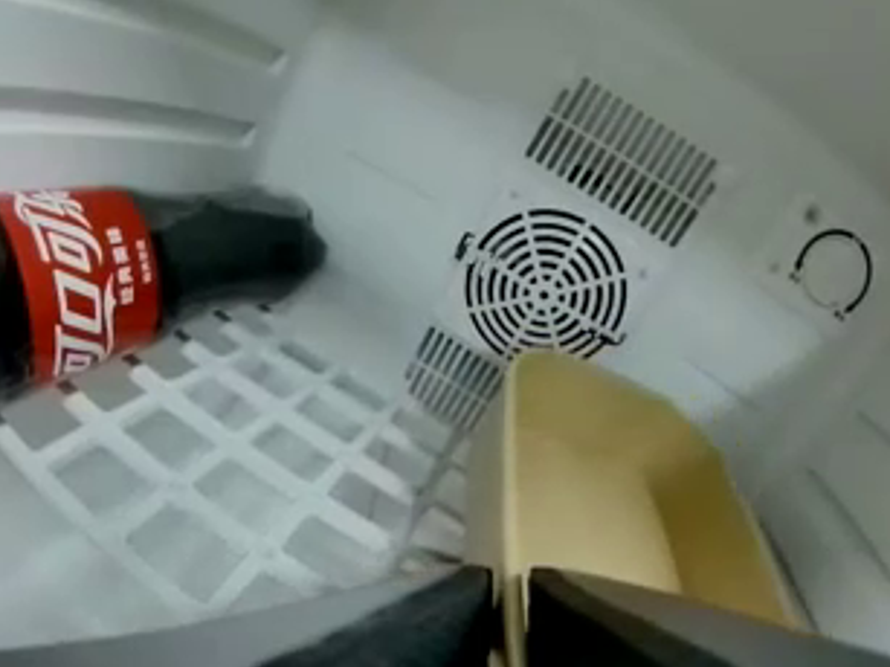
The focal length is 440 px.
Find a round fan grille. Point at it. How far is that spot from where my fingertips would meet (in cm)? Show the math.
Where the fingertips would meet: at (480, 557), depth ~ 10.7 cm
Round fan grille: at (543, 282), depth ~ 22.3 cm
Forward = object depth - fingertip depth = 22.3 - 10.7 = 11.6 cm
Right of the fingertips ~ 2.5 cm
Down from the fingertips ~ -8.9 cm
Straight-line distance = sqrt(forward**2 + right**2 + down**2) = sqrt(11.6**2 + 2.5**2 + (-8.9)**2) = 14.8 cm
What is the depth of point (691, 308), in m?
0.218
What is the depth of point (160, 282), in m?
0.127
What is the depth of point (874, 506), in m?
0.163
